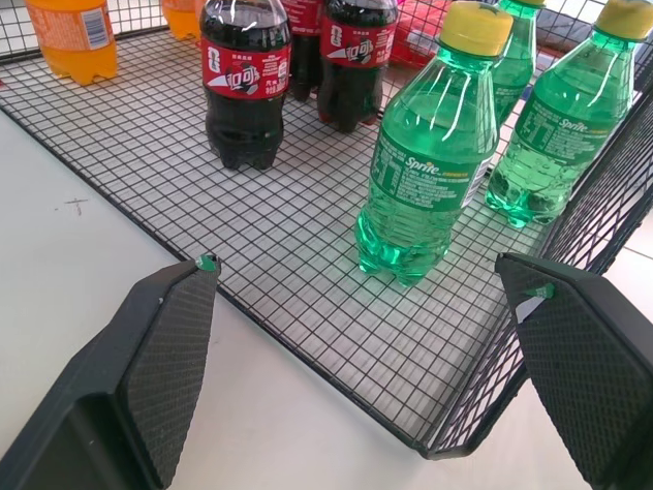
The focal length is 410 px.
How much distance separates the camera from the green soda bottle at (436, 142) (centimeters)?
approx. 20.2 cm
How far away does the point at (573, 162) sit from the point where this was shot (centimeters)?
approx. 29.2 cm
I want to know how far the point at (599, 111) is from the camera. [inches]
approx. 10.4 in
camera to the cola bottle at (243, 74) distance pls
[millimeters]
approx. 272 mm
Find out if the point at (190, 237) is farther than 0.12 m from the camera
yes
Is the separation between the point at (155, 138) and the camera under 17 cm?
no
